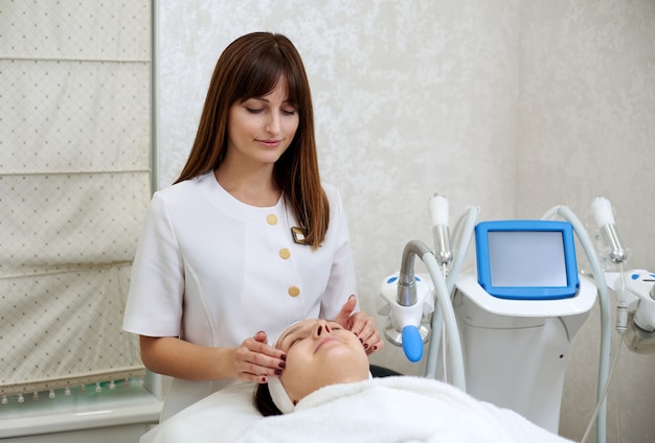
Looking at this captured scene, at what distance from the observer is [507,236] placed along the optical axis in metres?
1.94

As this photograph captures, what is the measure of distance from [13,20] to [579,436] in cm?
220

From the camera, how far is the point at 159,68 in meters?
2.36

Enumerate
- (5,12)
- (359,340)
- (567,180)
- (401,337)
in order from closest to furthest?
(359,340), (401,337), (5,12), (567,180)

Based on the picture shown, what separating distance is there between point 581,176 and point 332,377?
154 centimetres

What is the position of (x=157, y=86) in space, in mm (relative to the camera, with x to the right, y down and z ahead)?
(-508, -405, 2367)

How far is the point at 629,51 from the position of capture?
2.42 m

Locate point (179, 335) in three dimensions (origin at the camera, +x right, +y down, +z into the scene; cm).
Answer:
(-33, 25, 175)

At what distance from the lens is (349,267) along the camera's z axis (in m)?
1.88

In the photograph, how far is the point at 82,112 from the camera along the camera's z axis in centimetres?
230

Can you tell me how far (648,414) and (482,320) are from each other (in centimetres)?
81

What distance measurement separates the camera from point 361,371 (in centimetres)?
142

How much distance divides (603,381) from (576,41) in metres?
1.20

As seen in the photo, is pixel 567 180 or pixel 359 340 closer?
pixel 359 340

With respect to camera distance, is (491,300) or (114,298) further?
(114,298)

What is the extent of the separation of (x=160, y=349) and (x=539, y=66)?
1777 mm

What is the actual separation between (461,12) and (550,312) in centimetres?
135

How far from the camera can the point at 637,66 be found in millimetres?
2400

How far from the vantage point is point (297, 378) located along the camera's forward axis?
1.41m

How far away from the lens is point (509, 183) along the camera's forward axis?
2.93 meters

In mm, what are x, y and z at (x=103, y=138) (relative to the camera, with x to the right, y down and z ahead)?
(-662, -245, 2336)

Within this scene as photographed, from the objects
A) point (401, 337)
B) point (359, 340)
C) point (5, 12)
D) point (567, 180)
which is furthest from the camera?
point (567, 180)

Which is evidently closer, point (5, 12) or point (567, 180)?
point (5, 12)
